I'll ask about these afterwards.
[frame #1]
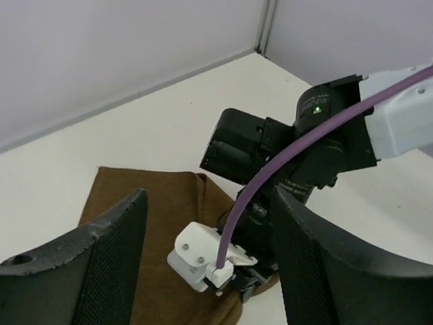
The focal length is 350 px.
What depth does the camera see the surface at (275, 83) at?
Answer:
Somewhere near 826mm.
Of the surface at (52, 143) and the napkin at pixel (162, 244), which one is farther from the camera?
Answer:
It would be the surface at (52, 143).
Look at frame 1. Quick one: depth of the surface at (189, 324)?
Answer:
It's 421mm away.
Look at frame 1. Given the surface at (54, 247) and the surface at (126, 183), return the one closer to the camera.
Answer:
The surface at (54, 247) is the nearer one.
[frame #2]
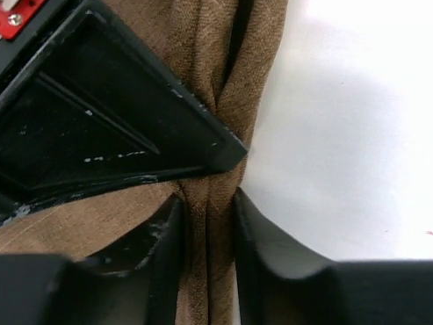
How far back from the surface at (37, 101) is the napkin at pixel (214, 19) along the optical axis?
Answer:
That's about 39mm.
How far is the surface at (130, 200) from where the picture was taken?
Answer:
Roughly 184mm from the viewpoint.
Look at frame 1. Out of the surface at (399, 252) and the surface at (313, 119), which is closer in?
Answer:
The surface at (313, 119) is closer to the camera.
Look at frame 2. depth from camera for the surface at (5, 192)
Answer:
The depth is 93mm.
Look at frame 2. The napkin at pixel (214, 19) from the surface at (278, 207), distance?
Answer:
The distance is about 78mm.
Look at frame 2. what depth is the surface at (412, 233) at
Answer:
It's roughly 119mm from the lens.
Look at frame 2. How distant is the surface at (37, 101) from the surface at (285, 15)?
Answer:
92mm
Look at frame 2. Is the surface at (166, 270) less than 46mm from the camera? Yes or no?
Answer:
no
